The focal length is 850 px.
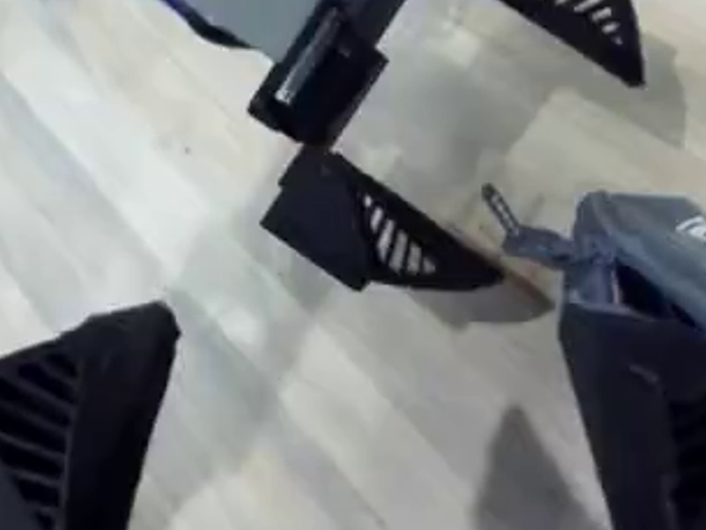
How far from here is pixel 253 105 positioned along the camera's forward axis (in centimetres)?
33.8

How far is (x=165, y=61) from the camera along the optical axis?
1.924 feet

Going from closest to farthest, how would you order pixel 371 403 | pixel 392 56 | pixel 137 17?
1. pixel 371 403
2. pixel 392 56
3. pixel 137 17

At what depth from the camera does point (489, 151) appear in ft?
1.52

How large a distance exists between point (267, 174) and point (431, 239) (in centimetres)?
19.4

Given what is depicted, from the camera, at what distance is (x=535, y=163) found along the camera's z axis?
0.45 m

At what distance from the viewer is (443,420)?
440mm

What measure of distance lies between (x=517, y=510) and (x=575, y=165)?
0.583ft

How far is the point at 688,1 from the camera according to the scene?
434 mm

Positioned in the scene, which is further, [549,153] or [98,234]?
[98,234]

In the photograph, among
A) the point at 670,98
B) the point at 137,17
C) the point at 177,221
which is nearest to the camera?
the point at 670,98

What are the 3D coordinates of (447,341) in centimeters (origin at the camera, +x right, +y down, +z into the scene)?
(5.0, 4.0, 44.9)

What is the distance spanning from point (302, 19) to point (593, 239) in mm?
144

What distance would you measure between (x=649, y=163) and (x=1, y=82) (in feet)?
1.60

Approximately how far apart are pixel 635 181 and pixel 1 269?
436 mm

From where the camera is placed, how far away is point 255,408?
490mm

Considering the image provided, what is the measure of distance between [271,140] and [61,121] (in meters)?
0.18

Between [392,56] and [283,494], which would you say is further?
[392,56]

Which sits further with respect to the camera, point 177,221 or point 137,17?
point 137,17

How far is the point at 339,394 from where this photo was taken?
1.539ft

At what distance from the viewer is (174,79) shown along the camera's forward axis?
0.58m

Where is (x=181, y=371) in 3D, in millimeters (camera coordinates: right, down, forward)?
(-104, 65, 519)

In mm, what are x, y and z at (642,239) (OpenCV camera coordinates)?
(116, -10, 338)
